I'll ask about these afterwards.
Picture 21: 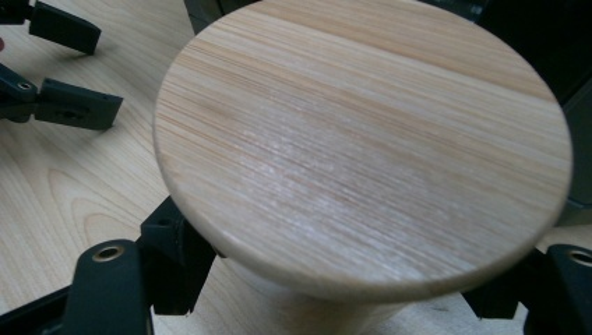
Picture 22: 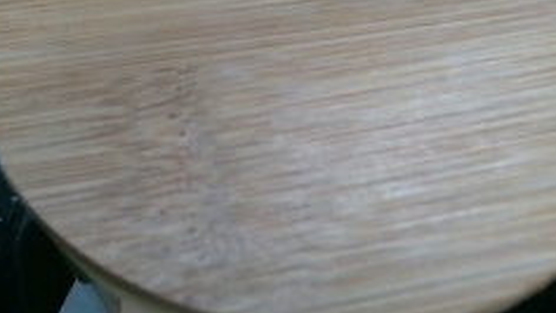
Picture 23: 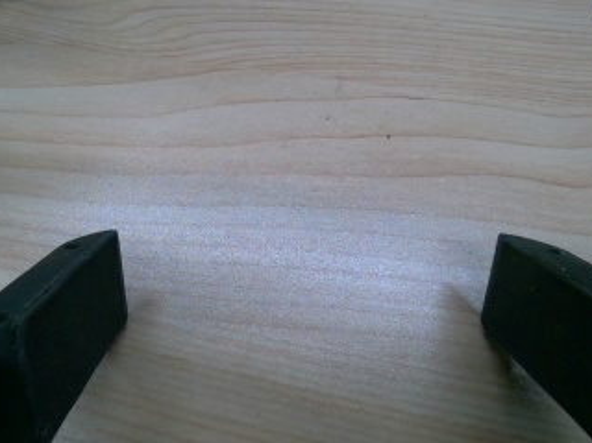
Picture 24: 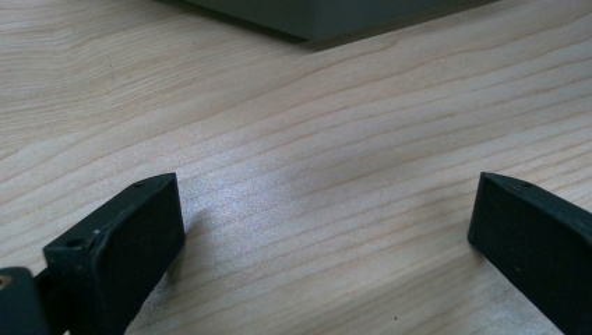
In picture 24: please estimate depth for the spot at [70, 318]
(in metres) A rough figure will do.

0.06 m

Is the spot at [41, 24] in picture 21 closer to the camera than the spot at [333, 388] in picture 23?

no

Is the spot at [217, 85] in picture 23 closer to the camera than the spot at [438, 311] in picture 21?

no

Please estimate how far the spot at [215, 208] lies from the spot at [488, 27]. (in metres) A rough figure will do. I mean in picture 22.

0.04 m

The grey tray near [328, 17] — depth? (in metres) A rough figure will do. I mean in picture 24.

0.16 m

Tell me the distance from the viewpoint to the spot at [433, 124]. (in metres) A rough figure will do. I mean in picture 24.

0.15 m

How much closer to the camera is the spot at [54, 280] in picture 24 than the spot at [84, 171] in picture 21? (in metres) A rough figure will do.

0.11 m

